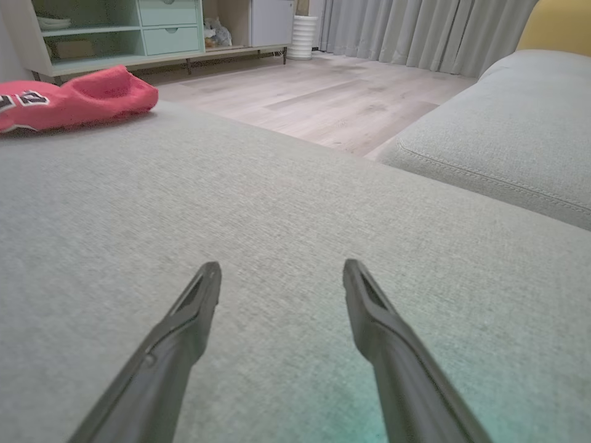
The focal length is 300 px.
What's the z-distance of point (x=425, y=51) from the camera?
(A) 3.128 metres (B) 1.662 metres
A
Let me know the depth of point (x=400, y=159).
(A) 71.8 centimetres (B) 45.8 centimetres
B
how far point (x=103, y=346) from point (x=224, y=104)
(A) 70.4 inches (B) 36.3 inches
A
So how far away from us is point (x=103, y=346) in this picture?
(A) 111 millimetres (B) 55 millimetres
A
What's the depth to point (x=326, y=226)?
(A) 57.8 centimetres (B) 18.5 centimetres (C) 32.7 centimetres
B
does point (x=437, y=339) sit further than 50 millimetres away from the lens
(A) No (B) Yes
B
